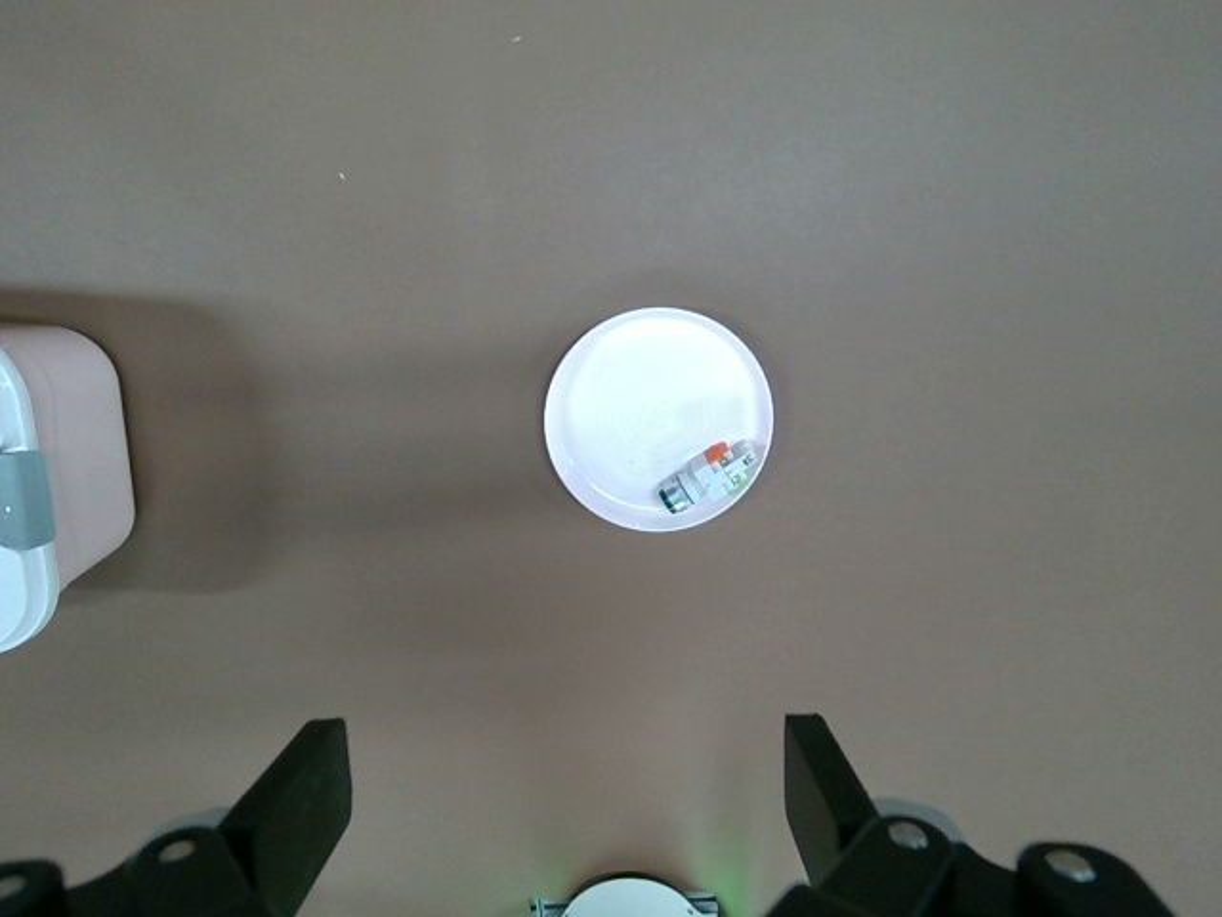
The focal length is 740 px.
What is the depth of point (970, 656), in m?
0.67
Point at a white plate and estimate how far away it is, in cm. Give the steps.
Location: (659, 383)
Edge pixels: (545, 419), (772, 419)
Size in the image = 772 - 545 = 227 px
Real size ≈ 18.5 cm
Depth = focal length × real size / size in the image = 740 × 18.5 / 227 = 60.3 cm
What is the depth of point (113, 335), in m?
0.60
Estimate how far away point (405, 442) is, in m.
0.62
